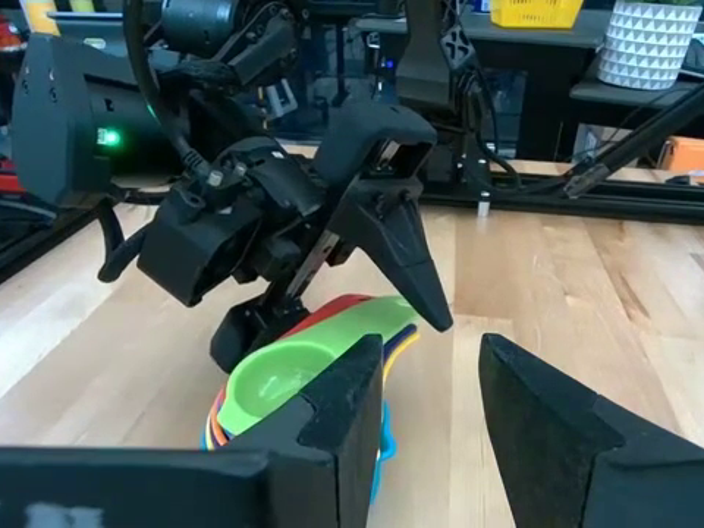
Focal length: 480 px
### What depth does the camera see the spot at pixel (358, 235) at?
I'd say 9.3 inches.

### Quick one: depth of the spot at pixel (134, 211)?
That's 21.4 inches.

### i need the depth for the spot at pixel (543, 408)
Approximately 2.7 inches.

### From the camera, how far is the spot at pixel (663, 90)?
30.3 inches from the camera.

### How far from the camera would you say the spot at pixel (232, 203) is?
Approximately 8.9 inches.

